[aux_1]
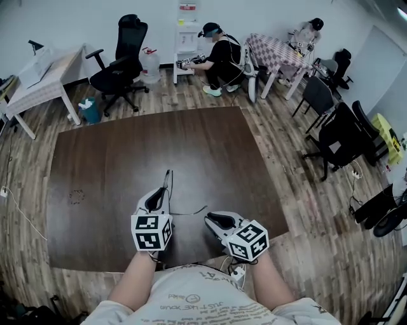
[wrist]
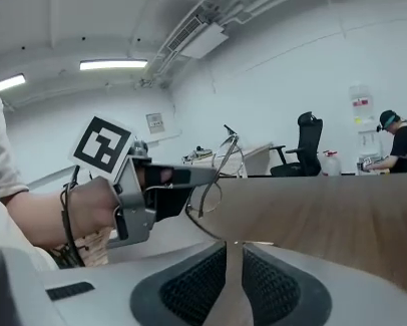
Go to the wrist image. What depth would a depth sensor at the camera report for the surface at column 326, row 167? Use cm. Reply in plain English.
159 cm, roughly.

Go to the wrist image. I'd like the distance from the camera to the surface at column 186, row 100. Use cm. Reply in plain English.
Depth: 402 cm.

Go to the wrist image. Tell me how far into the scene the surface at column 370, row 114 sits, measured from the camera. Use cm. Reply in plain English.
111 cm, roughly.

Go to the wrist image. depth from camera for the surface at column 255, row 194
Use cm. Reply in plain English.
About 65 cm.

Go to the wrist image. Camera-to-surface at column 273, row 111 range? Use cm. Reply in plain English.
It's 230 cm away.

